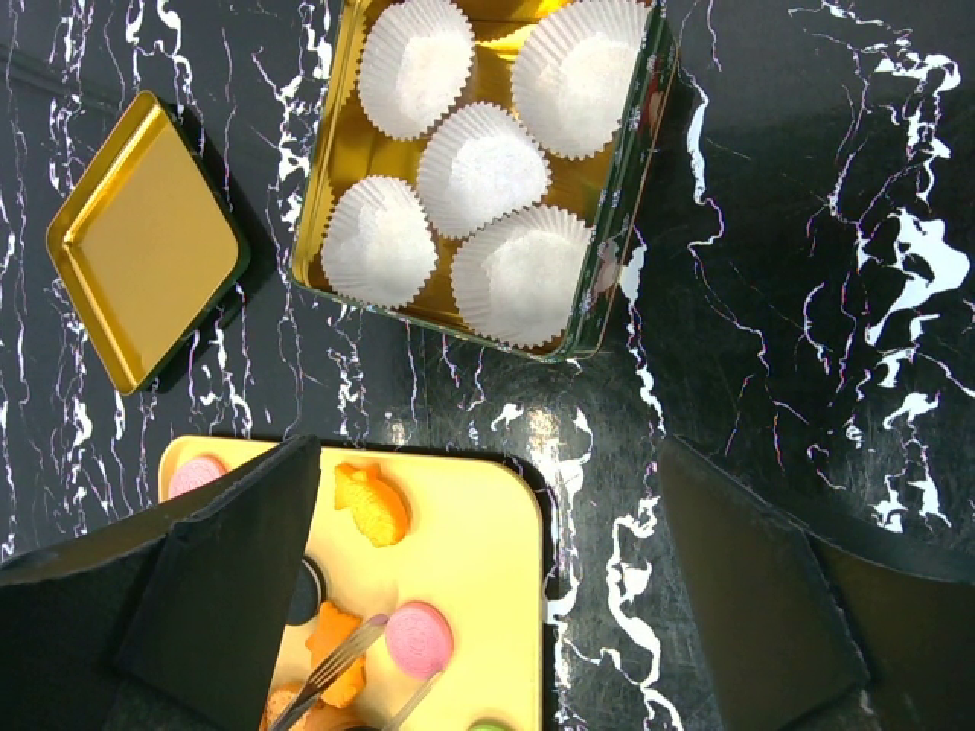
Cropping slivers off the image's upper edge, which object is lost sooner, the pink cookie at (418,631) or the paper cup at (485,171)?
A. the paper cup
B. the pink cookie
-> A.
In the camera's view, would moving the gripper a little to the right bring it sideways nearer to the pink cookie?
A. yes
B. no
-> B.
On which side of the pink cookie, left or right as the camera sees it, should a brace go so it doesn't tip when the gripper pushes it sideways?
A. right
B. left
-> B.
